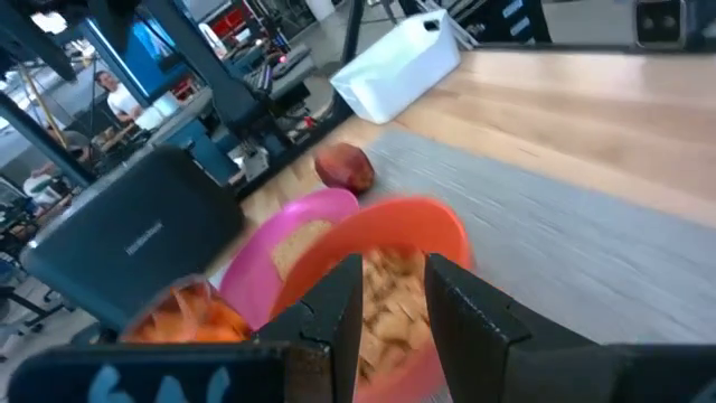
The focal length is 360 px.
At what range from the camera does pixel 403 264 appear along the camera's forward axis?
0.841 feet

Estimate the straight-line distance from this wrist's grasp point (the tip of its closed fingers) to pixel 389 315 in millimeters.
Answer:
128

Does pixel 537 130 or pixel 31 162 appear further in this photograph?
pixel 31 162

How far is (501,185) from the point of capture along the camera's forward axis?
0.325 m

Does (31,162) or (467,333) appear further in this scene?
(31,162)

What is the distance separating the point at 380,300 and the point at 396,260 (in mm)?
39

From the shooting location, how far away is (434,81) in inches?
22.92

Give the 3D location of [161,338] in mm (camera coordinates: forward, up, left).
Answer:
(260, -97, 145)

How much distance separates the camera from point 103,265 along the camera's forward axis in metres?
0.472

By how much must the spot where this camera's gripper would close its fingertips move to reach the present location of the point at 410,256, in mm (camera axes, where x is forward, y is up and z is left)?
(159, -19, -26)

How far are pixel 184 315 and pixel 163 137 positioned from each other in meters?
0.908

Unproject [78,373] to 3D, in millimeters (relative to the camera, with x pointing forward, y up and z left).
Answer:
(36, -17, 28)

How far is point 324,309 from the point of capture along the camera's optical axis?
70 millimetres

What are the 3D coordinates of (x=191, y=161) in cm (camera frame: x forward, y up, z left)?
(54.1, 6.5, 25.4)

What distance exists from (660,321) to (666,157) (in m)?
0.131

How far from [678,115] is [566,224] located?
126mm

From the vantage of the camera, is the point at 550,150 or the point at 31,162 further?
the point at 31,162

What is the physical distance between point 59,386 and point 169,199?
0.526 metres

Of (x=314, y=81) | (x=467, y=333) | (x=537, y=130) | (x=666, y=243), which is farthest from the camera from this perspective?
(x=314, y=81)

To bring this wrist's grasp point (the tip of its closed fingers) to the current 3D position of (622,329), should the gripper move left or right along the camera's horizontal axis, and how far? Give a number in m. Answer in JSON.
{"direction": "right", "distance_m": 0.130}

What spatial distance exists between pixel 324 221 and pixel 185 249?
24.8 centimetres

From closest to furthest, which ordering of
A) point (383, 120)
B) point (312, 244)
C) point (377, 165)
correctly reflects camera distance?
point (312, 244)
point (377, 165)
point (383, 120)

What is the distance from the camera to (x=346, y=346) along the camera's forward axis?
0.072 m

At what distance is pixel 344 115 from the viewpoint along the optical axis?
2.290 ft

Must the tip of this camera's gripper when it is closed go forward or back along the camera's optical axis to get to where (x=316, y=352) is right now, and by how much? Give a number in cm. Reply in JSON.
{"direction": "back", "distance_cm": 6.1}

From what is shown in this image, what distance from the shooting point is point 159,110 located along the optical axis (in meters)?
1.244

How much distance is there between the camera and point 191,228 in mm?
527
